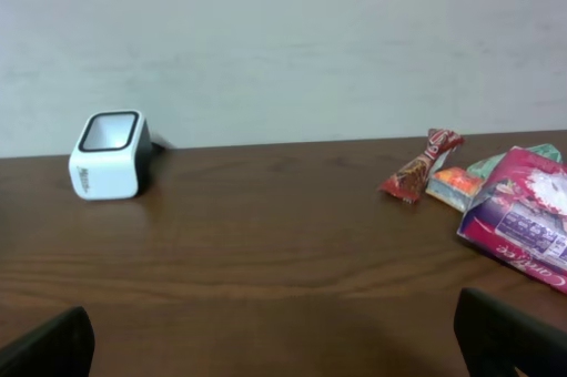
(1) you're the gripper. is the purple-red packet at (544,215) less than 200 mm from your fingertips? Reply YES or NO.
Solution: NO.
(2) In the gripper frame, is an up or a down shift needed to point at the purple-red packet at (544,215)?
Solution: Down.
